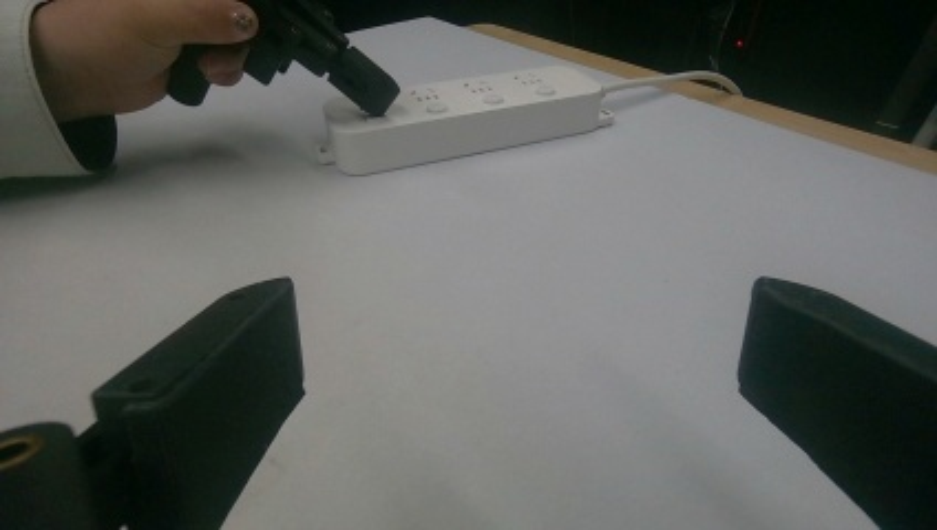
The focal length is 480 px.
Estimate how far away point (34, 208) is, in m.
0.295
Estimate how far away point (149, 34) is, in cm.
26.7
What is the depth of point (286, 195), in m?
0.304
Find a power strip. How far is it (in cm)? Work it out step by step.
Pixel: (454, 118)
Endpoints: (329, 139), (602, 97)
Span in the image = sqrt((602 - 329)**2 + (139 - 97)**2) = 276 px
Actual span ~ 19.9 cm
Depth = focal length * actual span / span in the image = 480 * 19.9 / 276 = 34.6 cm
